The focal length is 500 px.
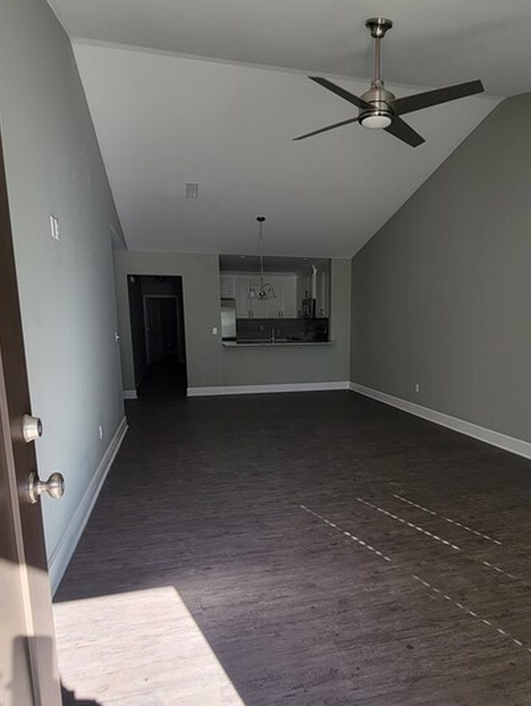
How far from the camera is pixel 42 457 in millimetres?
2468

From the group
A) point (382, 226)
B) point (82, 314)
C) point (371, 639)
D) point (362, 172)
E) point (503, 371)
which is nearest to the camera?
point (371, 639)

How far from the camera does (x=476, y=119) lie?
5025 mm

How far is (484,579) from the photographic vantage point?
237 cm

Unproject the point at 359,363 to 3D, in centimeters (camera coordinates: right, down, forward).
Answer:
(159, 22, 818)

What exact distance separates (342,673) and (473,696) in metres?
0.48

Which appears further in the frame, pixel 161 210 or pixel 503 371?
pixel 161 210

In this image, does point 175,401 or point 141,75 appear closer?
point 141,75

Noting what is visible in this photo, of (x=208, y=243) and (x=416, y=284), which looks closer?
(x=416, y=284)

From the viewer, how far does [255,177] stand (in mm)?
5894

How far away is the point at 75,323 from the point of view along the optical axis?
3.45 meters

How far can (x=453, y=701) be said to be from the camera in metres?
1.61

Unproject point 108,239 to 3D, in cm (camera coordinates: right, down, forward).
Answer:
(-163, -116, 554)

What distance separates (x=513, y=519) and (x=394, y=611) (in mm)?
1436

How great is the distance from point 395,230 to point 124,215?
3582 millimetres

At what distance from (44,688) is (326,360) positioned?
7739 mm

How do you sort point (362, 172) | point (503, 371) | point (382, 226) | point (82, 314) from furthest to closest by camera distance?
point (382, 226) → point (362, 172) → point (503, 371) → point (82, 314)

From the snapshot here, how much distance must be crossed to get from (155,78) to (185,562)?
378 cm

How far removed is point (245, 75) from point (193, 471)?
3.32 meters

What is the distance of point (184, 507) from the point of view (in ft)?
11.5

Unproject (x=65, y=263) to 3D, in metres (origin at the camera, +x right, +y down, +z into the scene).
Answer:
(-1.23, -0.53, 3.27)

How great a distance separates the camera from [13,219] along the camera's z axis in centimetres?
228

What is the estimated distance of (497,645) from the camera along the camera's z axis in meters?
1.88
